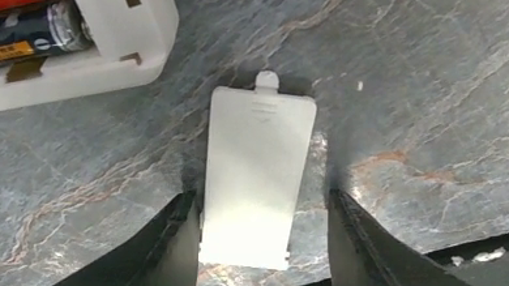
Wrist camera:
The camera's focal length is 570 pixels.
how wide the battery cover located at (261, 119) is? roughly 24 mm
